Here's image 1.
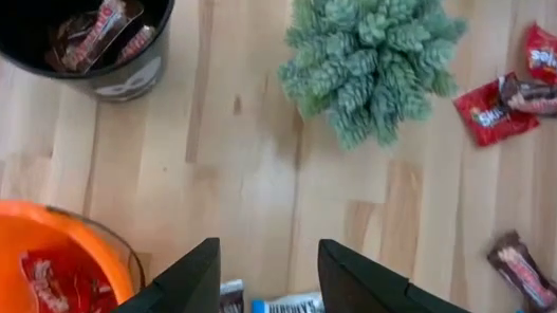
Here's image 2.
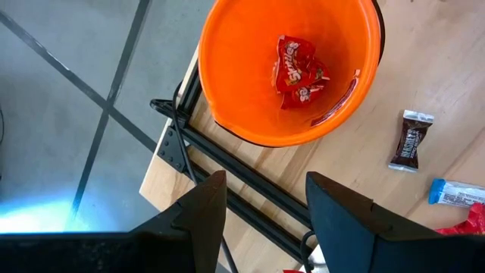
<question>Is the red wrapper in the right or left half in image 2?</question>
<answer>right</answer>
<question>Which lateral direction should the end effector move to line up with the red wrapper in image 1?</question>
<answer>right</answer>
